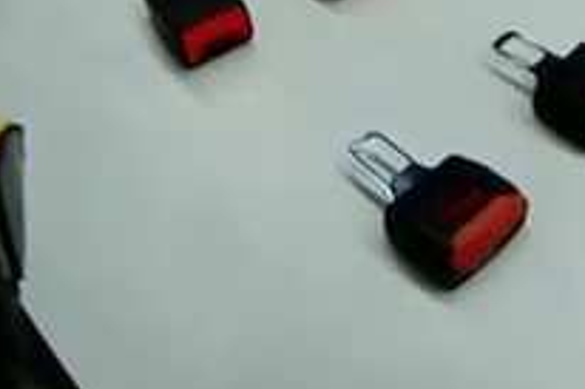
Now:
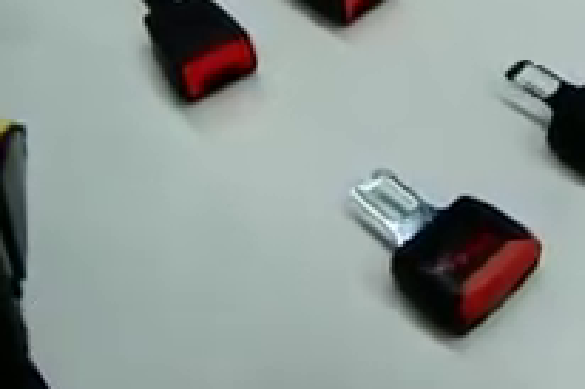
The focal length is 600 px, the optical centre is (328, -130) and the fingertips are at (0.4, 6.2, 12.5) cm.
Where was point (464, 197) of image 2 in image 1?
[453, 156]
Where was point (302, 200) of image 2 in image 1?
[297, 162]
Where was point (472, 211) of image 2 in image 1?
[461, 169]
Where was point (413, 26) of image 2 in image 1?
out of view
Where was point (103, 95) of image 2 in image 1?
[102, 64]
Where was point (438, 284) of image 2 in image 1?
[428, 238]
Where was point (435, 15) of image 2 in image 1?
out of view
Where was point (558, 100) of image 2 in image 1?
[542, 69]
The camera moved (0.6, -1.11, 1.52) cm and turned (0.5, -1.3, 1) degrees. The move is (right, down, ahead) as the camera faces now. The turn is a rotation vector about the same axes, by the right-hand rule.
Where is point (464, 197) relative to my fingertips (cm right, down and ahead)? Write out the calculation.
In image 1: (453, 156)
Lens distortion: too large to triangulate
Depth ~ 22.5 cm
Right of the camera ~ 5.8 cm
Down from the camera ~ 14.0 cm
Offset = (right, down, depth) - fingertips = (5.8, 14.0, 22.5) - (0.4, 6.2, 12.5) = (5.4, 7.8, 10.0) cm
Is that point where the fingertips would close? no
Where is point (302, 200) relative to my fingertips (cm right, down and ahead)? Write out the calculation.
In image 1: (297, 162)
Lens distortion: too large to triangulate
Depth ~ 25.8 cm
Right of the camera ~ -1.2 cm
Down from the camera ~ 15.9 cm
Offset = (right, down, depth) - fingertips = (-1.2, 15.9, 25.8) - (0.4, 6.2, 12.5) = (-1.6, 9.7, 13.3) cm
Is that point where the fingertips would close? no
